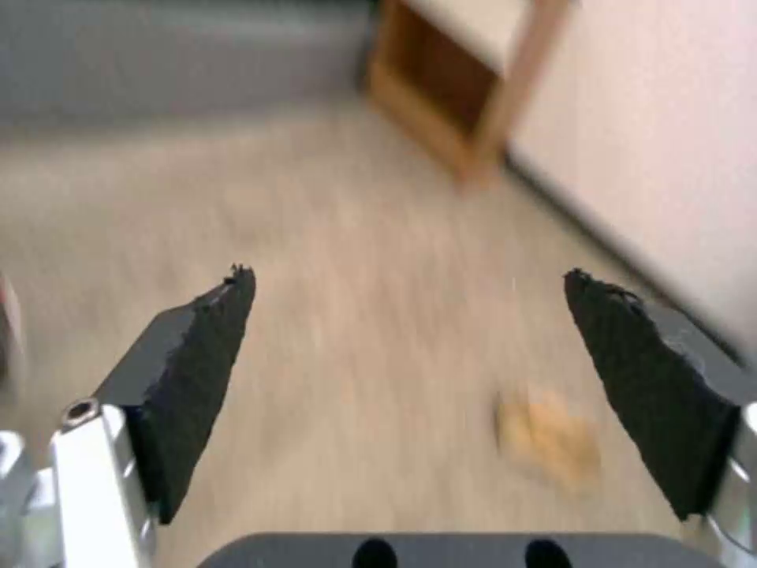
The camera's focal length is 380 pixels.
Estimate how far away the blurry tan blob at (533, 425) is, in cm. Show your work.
Real span ≈ 20.7 cm
Opposite edges: (492, 405), (600, 459)
Span in the image = √((600 − 492)² + (459 − 405)²) = 121 px
Distance from the camera = focal length × real span ÷ span in the image = 380 × 20.7 ÷ 121 = 65.0 cm
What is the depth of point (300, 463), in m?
0.466
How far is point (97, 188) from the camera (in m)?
0.578
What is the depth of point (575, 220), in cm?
112.2
